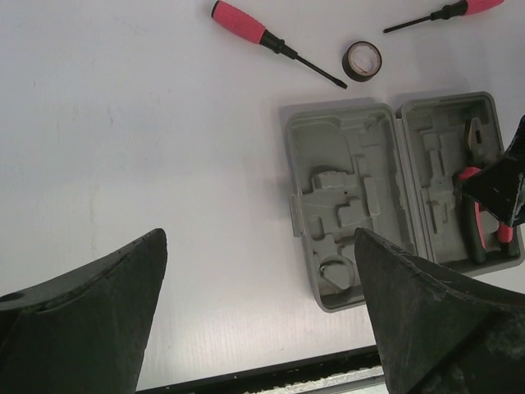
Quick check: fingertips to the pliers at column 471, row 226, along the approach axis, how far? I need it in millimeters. 115mm more.
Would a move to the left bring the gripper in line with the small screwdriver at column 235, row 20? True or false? True
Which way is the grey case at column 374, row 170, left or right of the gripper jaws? Going by the photo, right.
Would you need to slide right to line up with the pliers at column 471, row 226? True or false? True
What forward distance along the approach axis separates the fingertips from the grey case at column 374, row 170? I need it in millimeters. 163mm more.
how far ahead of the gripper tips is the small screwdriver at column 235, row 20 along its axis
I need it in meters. 0.259m along the approach axis.
